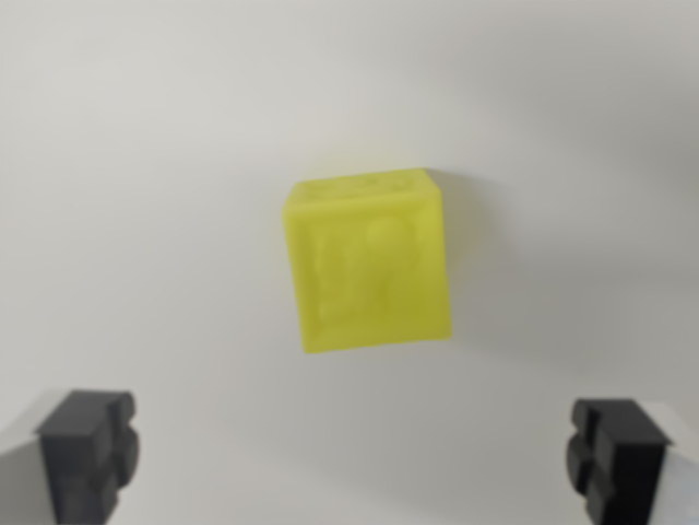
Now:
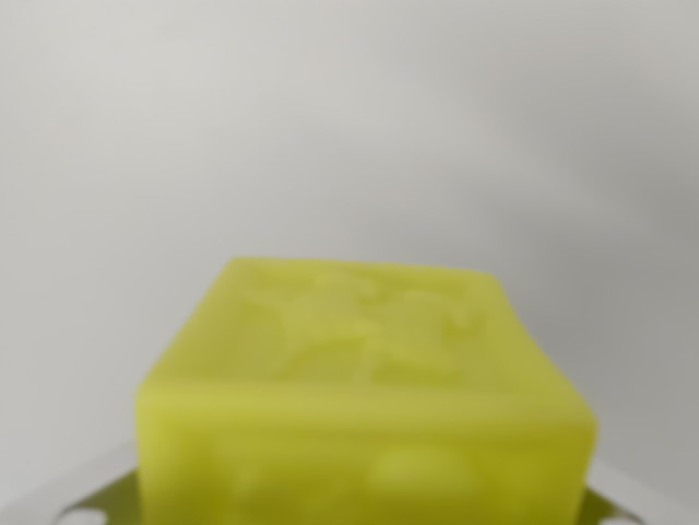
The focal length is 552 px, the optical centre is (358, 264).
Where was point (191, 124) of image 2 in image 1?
[138, 158]
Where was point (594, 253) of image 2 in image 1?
[683, 230]
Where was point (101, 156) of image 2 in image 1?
[37, 220]
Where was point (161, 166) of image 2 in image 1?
[112, 218]
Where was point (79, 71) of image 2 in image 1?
out of view
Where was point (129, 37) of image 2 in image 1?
[40, 64]
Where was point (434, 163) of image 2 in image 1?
[454, 152]
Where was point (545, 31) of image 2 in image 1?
out of view
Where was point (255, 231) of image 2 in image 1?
[243, 277]
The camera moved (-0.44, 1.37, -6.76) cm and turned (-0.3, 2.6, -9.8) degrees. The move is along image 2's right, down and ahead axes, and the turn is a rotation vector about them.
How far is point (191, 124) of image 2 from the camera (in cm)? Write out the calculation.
In image 1: (138, 158)
Lens distortion: small
Without the rotation = (138, 158) rotated by (0.3, -2.6, 9.8) degrees = (130, 114)
Parallax in x = 130 − 191 = -61 px
Pixels from centre = 130 − 358 = -228 px
Depth = (focal length × move right − pixels from centre × move ahead) / parallax = (552 × (-0.44) − (-228) × (-6.76)) / (-61) = (-242.88 − 1541.28) / (-61) = -1784.16 / (-61) = 29.2 cm
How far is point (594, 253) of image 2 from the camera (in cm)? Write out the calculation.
In image 1: (683, 230)
Lens distortion: small
Without the rotation = (683, 230) rotated by (0.3, -2.6, 9.8) degrees = (651, 280)
Parallax in x = 651 − 594 = 57 px
Pixels from centre = 651 − 358 = 293 px
Depth = (focal length × move right − pixels from centre × move ahead) / parallax = (552 × (-0.44) − 293 × (-6.76)) / 57 = (-242.88 − (-1980.68)) / 57 = 1737.8 / 57 = 30.5 cm
